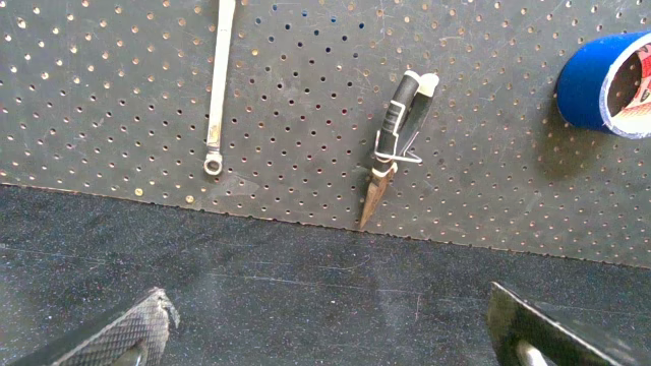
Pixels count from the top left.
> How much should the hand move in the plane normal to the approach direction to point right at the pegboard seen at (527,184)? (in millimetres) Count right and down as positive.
214, 88
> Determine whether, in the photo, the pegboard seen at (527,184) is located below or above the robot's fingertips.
above
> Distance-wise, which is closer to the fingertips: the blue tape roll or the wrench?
wrench
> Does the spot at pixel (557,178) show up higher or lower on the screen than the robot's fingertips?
higher
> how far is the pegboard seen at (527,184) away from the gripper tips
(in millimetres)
354
